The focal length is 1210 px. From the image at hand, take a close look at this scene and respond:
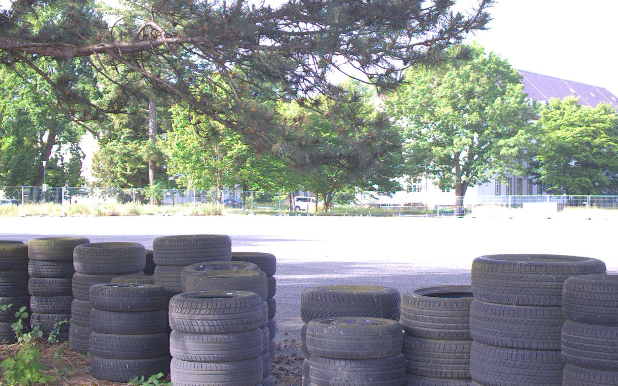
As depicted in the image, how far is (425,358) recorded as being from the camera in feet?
23.5

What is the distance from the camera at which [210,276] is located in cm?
954

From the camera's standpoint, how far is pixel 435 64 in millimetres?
9930

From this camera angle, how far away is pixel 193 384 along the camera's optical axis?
7917 mm

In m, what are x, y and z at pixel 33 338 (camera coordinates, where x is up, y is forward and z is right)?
(-1.36, 11.40, -2.58)

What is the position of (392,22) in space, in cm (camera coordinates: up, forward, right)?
(155, 1107, 76)

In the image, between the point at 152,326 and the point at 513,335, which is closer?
the point at 513,335

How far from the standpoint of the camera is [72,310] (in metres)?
11.4

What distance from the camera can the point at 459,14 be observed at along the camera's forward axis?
1109 cm

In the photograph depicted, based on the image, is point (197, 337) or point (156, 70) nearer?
point (197, 337)

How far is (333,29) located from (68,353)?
3352 mm

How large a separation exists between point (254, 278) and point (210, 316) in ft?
3.83

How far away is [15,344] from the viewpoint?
11.5 metres

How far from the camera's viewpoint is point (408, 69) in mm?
9813

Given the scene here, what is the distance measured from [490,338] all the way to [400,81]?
3503mm

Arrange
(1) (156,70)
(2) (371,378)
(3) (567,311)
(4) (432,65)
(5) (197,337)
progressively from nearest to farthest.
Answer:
(3) (567,311) → (2) (371,378) → (5) (197,337) → (4) (432,65) → (1) (156,70)

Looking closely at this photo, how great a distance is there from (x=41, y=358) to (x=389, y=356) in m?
3.38

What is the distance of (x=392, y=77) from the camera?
966 centimetres

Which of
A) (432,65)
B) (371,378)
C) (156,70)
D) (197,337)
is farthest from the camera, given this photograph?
(156,70)

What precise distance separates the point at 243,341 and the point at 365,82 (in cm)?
304

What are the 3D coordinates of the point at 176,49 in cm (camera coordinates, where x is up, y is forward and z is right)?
(120, 1026, -112)

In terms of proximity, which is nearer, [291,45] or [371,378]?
[371,378]

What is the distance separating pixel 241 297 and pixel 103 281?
2.76 metres
